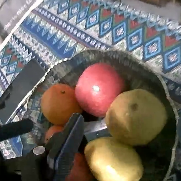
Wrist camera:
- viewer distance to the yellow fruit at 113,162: 18 cm
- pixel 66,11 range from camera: 37 cm
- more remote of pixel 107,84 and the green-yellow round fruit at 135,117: pixel 107,84
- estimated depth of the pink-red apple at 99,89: 21 cm
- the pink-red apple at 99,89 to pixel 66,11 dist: 25 cm
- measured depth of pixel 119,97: 18 cm
